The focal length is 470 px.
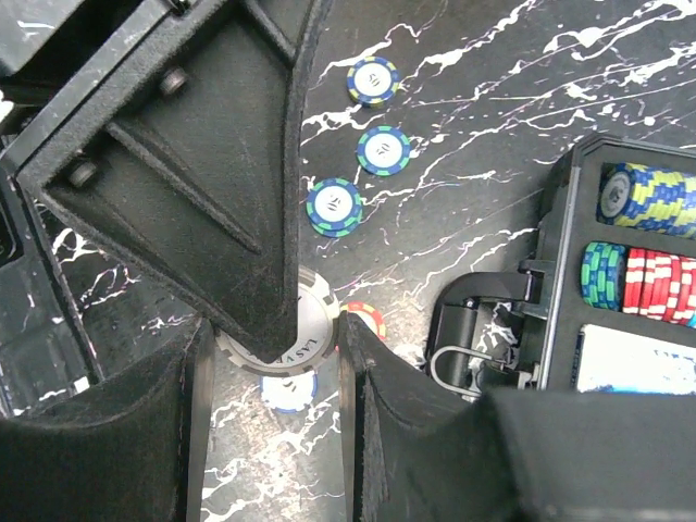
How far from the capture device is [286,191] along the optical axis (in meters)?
0.109

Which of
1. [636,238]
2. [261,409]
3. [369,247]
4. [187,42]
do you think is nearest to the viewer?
[187,42]

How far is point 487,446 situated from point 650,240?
0.307m

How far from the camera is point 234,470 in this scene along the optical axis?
1.042 ft

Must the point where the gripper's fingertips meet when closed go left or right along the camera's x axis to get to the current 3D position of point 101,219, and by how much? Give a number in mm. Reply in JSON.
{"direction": "left", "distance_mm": 32}

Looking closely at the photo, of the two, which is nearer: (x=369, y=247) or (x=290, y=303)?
(x=290, y=303)

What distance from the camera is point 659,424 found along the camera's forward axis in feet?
0.115

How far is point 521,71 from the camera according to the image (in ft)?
1.231

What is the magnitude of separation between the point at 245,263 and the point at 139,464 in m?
0.057

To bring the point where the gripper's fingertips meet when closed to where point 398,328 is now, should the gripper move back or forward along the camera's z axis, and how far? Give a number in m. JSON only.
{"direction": "forward", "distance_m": 0.189}

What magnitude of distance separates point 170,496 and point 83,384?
30.8 cm

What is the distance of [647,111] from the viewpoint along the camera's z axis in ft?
1.207

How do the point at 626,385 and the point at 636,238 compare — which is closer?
the point at 626,385

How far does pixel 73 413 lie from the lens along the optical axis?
0.211 ft

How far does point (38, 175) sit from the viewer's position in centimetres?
8.4

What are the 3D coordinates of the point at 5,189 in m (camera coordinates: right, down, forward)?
(-0.282, -0.059, 0.361)

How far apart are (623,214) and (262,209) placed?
258 millimetres

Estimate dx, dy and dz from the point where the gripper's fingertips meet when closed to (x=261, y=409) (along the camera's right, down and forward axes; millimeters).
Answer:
(-39, 85, 178)

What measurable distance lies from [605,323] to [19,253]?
41.5 centimetres

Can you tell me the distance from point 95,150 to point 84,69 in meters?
0.017

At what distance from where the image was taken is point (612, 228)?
11.72 inches

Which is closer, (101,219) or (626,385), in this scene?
(101,219)

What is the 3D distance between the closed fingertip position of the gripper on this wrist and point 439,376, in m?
0.189

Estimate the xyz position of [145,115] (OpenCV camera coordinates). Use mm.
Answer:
(-43, -31, 96)

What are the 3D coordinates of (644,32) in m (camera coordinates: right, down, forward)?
(0.225, -0.175, 0.381)

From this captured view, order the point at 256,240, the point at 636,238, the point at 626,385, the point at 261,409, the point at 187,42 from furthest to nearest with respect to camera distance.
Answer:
the point at 261,409 > the point at 636,238 > the point at 626,385 > the point at 256,240 > the point at 187,42

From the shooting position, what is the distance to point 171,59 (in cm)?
8.5
